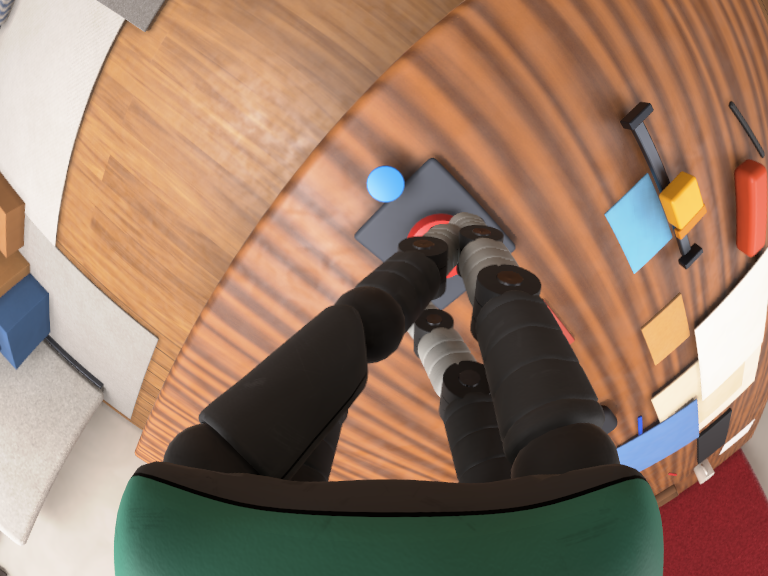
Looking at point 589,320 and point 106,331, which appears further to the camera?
point 106,331

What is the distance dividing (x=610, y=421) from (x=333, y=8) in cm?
125.4

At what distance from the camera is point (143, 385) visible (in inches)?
65.43

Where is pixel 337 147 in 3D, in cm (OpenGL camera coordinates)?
(-4.3, 13.0, -27.8)

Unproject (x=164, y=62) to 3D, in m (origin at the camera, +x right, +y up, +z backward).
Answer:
(-0.773, 0.794, -0.756)

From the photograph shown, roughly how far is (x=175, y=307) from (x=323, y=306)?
1.308 metres

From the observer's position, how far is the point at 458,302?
1.199 feet

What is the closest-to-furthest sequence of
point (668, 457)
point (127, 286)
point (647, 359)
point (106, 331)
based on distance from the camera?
point (647, 359) < point (668, 457) < point (127, 286) < point (106, 331)

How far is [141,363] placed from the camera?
1520mm

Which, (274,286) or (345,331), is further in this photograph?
(274,286)

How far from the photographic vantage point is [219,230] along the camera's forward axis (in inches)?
43.59

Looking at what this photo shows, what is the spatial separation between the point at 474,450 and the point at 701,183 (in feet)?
1.545

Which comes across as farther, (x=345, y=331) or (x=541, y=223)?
(x=541, y=223)

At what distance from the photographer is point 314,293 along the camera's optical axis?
36.3 centimetres

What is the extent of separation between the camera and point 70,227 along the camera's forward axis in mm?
1075

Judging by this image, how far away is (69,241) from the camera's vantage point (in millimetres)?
1116

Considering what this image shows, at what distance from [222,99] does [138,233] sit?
70.2cm

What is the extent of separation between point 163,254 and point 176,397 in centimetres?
93.9

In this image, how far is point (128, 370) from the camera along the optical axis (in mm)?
1572

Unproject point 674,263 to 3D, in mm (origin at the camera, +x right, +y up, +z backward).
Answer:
(410, 35, -326)

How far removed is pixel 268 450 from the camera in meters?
0.044

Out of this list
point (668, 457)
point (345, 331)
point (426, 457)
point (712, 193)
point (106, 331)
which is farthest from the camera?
point (106, 331)

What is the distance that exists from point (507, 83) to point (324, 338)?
0.292 m
